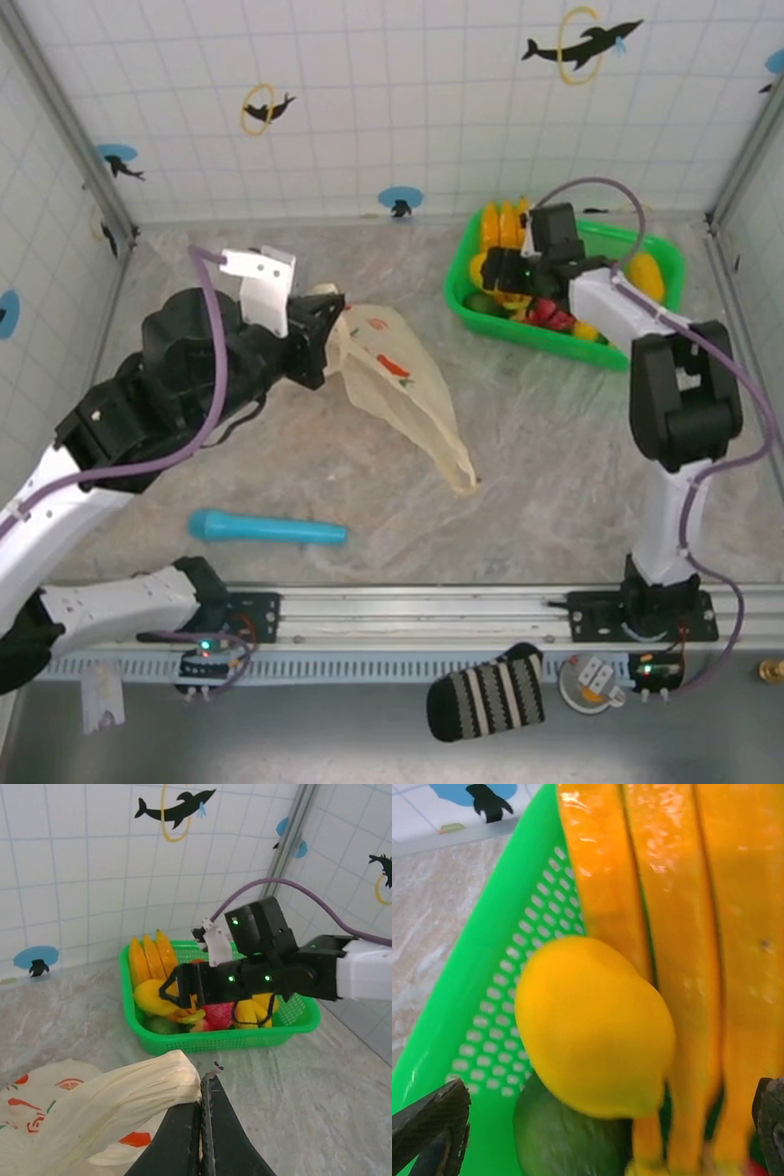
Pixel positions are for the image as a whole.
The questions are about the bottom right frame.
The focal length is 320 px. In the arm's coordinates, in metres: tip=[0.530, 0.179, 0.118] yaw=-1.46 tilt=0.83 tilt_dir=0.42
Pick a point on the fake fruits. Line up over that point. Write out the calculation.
Fake fruits: pixel (593, 1029)
Going straight down, the gripper lands at: (633, 1095)
Offset right in the picture ≈ -0.010 m
Offset up in the picture ≈ 0.023 m
Picture right, in the arm's axes = (cos(yaw), sin(yaw)) = (cos(-1.46), sin(-1.46)) = (0.111, -0.994)
Picture up, in the arm's axes = (-sin(yaw), cos(yaw)) = (0.994, 0.111)
Move = offset right · picture right + offset up · picture up = -0.010 · (0.111, -0.994) + 0.023 · (0.994, 0.111) = (0.022, 0.012) m
Target = tip + move = (0.530, 0.179) + (0.022, 0.012) = (0.552, 0.191) m
Length of the move = √(0.022² + 0.012²) = 0.025 m
Lined up already (within 0.02 m)? 0.025 ≥ 0.02, so no
